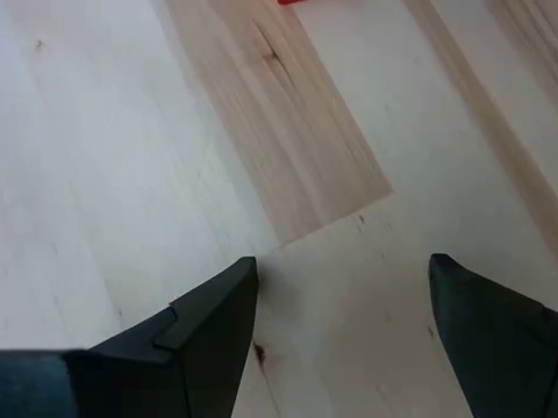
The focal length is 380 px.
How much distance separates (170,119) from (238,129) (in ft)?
0.059

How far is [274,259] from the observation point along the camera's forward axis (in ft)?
0.297

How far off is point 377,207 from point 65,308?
80 mm

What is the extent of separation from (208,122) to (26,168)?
5.4 centimetres

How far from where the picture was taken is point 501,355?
0.069 m

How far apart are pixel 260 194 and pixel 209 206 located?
13 mm

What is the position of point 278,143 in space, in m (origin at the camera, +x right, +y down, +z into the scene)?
(0.000, -0.016, 0.094)

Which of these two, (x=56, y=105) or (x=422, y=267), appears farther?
(x=56, y=105)

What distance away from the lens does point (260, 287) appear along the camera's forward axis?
0.091 meters

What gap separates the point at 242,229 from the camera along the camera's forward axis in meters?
0.093

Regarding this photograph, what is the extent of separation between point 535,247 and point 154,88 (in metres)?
0.108

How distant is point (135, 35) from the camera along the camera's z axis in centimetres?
11.1

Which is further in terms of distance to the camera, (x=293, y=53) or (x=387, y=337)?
(x=293, y=53)

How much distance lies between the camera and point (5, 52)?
114 millimetres

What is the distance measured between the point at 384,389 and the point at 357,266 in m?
0.029

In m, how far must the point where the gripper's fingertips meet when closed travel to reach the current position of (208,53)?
0.075

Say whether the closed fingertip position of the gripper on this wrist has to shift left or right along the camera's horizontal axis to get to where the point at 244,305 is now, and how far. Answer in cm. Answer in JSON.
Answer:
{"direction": "left", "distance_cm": 2.8}

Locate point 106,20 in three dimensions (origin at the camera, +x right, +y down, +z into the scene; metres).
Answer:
(-0.049, -0.054, 0.113)

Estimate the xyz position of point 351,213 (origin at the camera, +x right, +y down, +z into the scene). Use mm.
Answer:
(18, 1, 90)

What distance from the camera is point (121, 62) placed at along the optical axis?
0.362 feet

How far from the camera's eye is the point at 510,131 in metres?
0.095

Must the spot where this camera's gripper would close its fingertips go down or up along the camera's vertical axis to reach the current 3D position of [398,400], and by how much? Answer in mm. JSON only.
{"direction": "down", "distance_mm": 24}

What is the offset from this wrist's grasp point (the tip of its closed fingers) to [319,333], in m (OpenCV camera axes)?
(-0.010, 0.009, -0.021)

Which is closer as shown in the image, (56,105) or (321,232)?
(321,232)

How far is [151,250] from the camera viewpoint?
95mm
